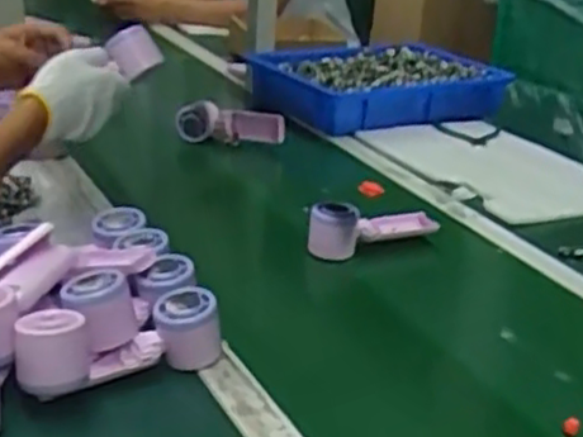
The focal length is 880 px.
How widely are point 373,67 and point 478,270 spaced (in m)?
0.706

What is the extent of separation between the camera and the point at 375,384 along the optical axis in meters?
1.110

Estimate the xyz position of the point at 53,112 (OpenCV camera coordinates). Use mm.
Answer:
(-273, -123, 1041)

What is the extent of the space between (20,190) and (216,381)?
452mm

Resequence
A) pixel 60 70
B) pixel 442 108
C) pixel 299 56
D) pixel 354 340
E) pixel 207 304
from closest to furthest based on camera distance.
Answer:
1. pixel 207 304
2. pixel 60 70
3. pixel 354 340
4. pixel 442 108
5. pixel 299 56

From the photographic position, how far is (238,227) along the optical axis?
4.746 feet

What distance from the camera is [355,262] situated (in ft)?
3.440

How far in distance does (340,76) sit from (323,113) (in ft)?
0.430

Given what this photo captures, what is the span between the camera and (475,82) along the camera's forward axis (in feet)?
5.187

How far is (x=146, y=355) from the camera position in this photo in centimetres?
78.8

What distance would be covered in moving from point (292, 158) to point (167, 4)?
1068 millimetres

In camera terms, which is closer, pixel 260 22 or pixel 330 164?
pixel 330 164

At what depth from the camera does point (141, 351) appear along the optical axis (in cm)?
78.6

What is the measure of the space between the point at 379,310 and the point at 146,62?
418 millimetres

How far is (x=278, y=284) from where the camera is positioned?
48.34 inches

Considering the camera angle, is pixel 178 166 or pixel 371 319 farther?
pixel 178 166

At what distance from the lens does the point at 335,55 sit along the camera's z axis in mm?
1706

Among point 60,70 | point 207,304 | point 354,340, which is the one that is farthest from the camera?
point 354,340

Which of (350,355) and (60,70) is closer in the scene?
(60,70)

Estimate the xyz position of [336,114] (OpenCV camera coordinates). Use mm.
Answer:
(75, -173, 1462)

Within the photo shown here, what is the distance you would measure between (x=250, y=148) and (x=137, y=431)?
0.743 m

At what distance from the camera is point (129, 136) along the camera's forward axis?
143.4 cm

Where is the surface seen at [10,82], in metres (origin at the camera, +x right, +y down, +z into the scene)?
(-0.377, -0.183, 1.222)
